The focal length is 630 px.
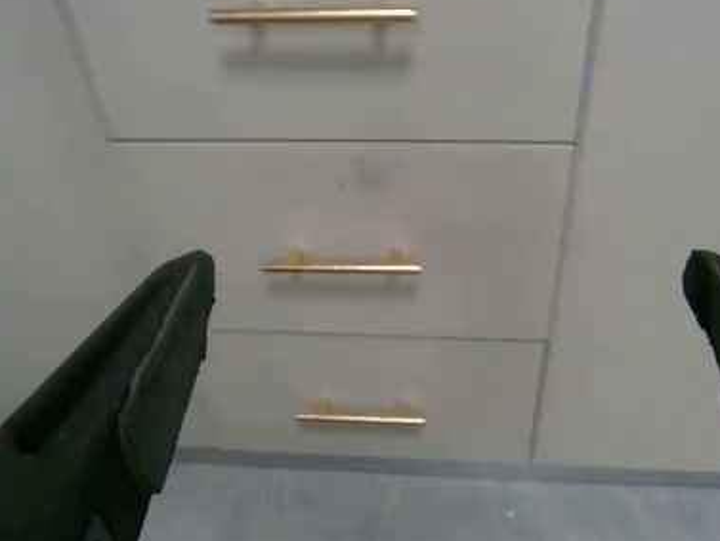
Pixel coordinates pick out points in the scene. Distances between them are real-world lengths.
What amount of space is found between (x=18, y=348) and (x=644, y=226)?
72.9cm

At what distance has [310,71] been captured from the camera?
1.689 ft

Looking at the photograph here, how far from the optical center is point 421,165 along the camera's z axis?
21.81 inches

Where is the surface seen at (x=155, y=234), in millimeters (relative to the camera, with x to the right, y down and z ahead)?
(-202, -36, 637)

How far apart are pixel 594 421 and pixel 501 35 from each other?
494 mm

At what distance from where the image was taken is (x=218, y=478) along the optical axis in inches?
35.40

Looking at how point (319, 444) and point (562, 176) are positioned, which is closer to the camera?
point (562, 176)

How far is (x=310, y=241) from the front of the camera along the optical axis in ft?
2.041

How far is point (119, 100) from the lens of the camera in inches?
21.59

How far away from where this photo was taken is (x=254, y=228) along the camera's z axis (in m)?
0.620

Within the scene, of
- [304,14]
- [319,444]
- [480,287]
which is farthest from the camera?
[319,444]

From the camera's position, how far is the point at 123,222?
0.632 m

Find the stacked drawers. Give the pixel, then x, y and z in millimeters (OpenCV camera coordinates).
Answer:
(344,226), at (-14, -42, 605)

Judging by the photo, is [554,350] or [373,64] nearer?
[373,64]

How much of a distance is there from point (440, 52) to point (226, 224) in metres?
0.265

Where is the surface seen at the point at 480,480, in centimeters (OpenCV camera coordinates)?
(17.3, 30.2, 87.8)

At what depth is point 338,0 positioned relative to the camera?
0.478m

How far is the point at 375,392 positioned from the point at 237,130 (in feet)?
1.183
